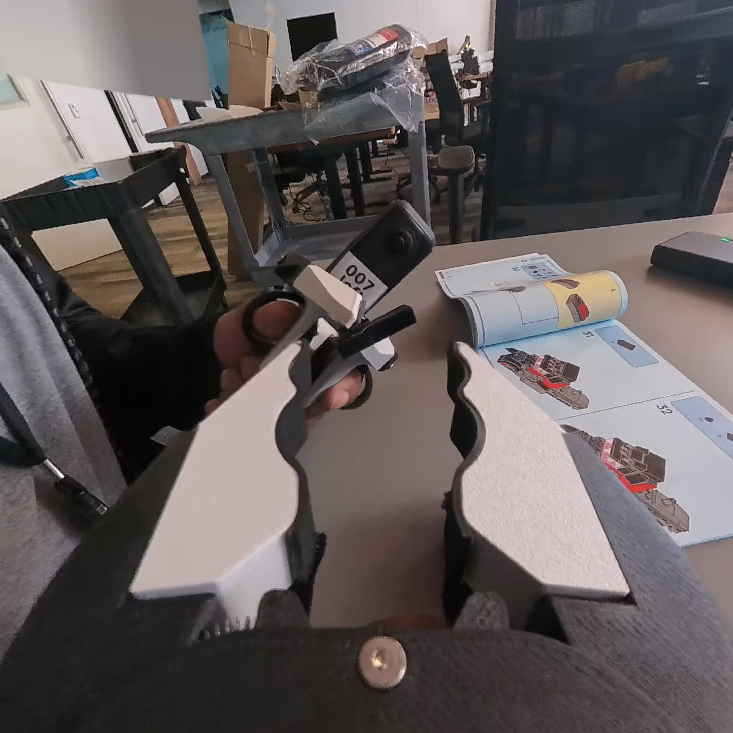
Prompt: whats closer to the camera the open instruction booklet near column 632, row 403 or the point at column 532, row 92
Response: The open instruction booklet near column 632, row 403

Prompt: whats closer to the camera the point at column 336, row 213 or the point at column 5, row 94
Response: The point at column 336, row 213

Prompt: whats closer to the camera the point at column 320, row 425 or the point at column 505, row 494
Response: The point at column 505, row 494

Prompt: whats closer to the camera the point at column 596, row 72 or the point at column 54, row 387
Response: The point at column 54, row 387

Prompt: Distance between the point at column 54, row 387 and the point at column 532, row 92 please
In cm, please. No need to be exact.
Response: 90cm

